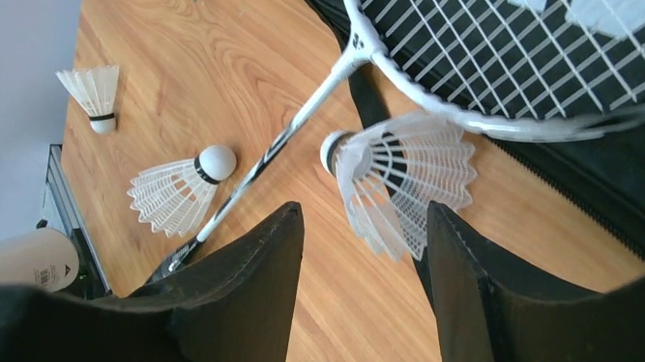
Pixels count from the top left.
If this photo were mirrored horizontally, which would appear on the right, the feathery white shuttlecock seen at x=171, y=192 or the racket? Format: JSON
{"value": "the feathery white shuttlecock"}
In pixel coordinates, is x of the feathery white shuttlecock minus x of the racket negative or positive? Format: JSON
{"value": "negative"}
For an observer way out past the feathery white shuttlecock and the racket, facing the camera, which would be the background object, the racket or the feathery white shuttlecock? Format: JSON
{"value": "the racket"}
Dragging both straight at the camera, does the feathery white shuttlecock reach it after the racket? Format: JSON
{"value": "yes"}
